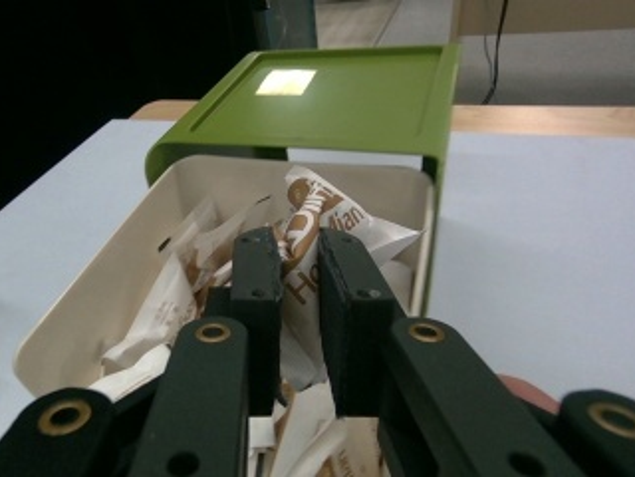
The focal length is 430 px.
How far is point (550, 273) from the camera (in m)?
0.272
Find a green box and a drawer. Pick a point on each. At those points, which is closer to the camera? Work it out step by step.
Green box: pixel (326, 100), depth ≈ 23.3 cm
Drawer: pixel (108, 279), depth ≈ 19.6 cm
Depths: 19.6 < 23.3
Closer: drawer
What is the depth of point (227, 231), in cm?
22.0
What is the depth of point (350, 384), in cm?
7.9
